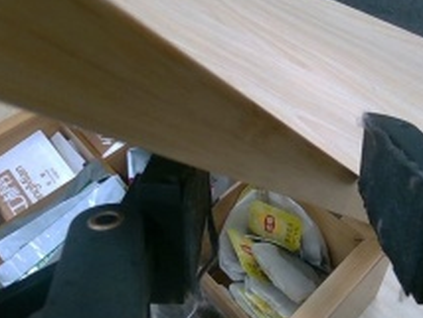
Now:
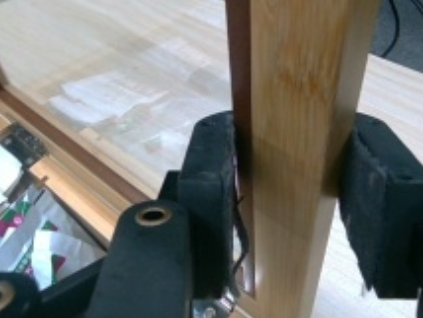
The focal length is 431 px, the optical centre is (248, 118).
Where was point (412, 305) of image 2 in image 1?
out of view
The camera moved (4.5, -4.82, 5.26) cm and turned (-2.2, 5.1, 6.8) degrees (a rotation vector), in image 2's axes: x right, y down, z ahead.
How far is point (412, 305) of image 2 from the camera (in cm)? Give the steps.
Same point in image 1: out of view, so can't triangulate
Estimated depth ≈ 24.2 cm
